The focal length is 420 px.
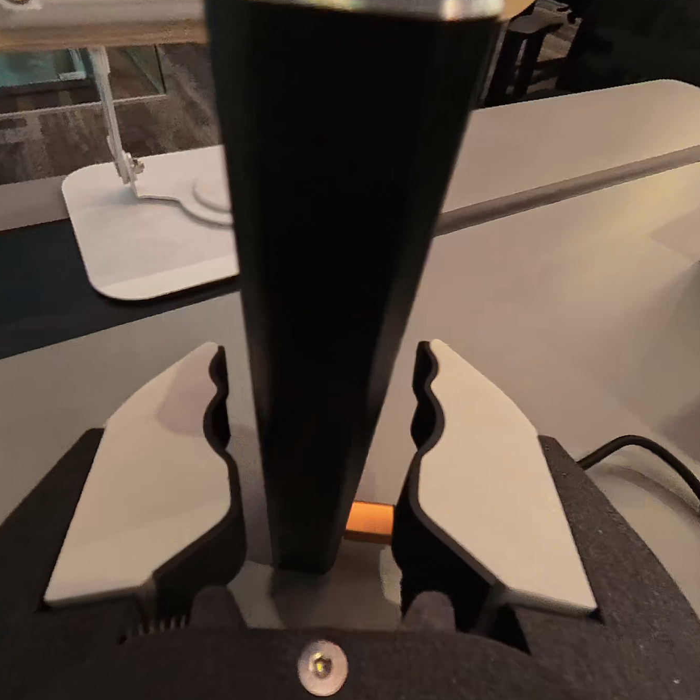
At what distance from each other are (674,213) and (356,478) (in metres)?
0.406

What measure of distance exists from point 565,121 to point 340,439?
543mm

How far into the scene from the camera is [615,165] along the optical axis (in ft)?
1.388

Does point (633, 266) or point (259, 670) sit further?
point (633, 266)

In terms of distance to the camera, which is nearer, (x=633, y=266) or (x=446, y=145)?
(x=446, y=145)

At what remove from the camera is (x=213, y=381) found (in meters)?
0.103

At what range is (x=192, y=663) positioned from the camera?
0.046 m

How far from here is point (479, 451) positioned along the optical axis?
0.086 metres

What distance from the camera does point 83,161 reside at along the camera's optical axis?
1743 millimetres

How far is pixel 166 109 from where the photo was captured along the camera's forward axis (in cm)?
214.9

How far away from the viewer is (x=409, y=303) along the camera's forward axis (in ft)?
0.201

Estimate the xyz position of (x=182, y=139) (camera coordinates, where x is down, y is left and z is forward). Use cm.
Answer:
(-95.5, 77.8, 194.3)

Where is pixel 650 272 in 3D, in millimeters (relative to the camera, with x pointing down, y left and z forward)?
(-52, -208, 310)

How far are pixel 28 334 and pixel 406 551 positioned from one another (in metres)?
0.231

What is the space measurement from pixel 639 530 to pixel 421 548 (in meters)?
0.162

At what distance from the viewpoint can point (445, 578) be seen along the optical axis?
2.62 inches

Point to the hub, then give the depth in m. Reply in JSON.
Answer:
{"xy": [347, 250], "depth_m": 0.048}
